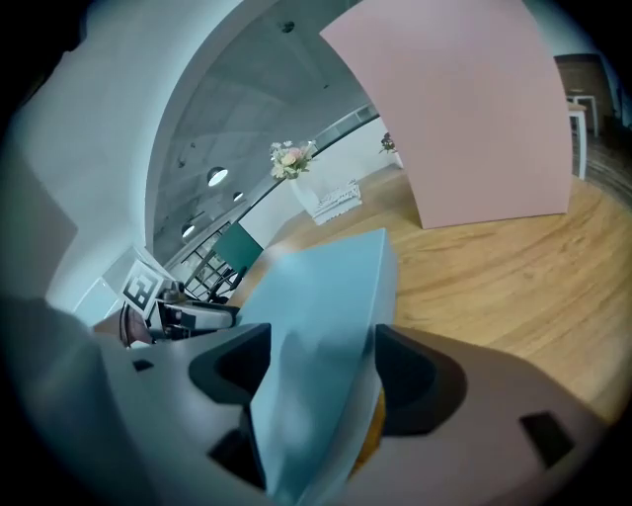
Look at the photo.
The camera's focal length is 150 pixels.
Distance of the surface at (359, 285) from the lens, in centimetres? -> 11.4 cm
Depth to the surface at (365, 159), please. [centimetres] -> 64.0 cm
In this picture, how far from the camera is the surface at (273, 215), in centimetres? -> 94.4 cm
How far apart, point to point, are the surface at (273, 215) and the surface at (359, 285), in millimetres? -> 940 mm
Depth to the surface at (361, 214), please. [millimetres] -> 384 mm
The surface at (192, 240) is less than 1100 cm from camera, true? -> yep
